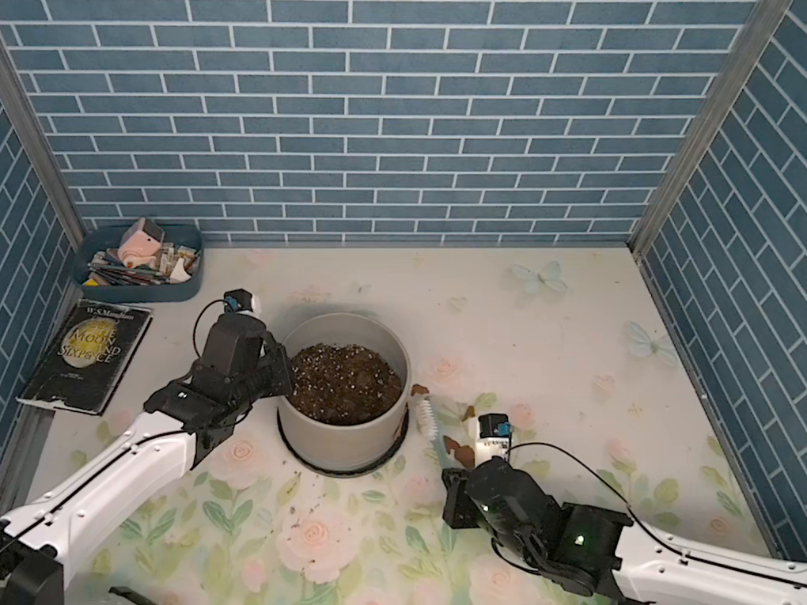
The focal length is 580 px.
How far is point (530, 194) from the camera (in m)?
1.171
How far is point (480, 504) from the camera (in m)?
0.627
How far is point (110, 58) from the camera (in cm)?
95.1
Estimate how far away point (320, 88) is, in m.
0.990
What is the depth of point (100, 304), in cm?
111.0
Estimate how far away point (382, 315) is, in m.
1.113
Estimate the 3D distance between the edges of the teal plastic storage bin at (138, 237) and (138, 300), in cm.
12.5
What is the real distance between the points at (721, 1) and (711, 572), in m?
0.830
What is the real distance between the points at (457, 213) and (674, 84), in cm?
43.5
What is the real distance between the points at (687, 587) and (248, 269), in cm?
90.5
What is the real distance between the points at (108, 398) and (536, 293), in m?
0.825
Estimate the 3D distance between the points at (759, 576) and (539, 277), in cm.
74.7
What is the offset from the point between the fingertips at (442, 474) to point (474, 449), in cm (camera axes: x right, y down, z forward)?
2.7, -5.7, -8.1
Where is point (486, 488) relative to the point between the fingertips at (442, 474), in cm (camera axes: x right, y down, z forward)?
1.3, -4.6, -20.3
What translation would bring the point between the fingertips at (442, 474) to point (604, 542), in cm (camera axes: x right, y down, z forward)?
11.9, -0.8, -25.0
